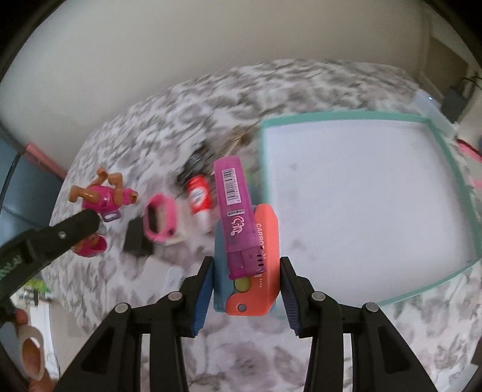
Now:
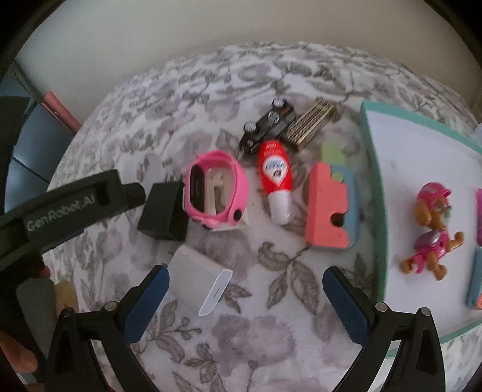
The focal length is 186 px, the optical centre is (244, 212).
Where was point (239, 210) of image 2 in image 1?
[170, 230]
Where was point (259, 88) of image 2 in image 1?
[194, 129]
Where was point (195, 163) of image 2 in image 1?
[148, 203]
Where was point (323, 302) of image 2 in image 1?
hidden
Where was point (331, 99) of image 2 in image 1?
[246, 124]
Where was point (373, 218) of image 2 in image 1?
hidden
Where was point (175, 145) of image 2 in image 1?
[141, 189]
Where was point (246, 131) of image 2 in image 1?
[178, 174]
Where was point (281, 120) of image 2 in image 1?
[200, 159]
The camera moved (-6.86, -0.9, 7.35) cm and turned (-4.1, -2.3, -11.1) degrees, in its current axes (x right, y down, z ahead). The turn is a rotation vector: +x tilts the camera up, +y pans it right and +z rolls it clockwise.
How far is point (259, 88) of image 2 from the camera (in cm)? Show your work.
In image 1: (194, 129)
Lens distortion: too large to triangulate
Depth by eye: about 22.4 cm
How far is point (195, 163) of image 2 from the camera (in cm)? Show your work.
In image 1: (148, 203)
Lens distortion: too large to triangulate
Depth by eye: about 14.5 cm
